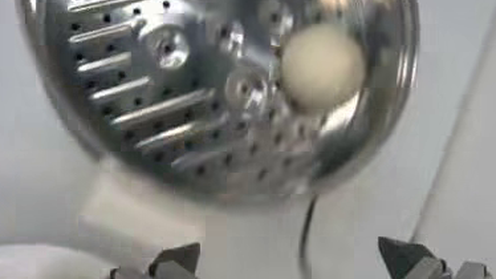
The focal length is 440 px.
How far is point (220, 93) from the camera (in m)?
0.371
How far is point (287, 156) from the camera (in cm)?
38.5
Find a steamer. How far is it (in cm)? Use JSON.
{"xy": [218, 31], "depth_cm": 37.4}
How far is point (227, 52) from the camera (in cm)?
37.4
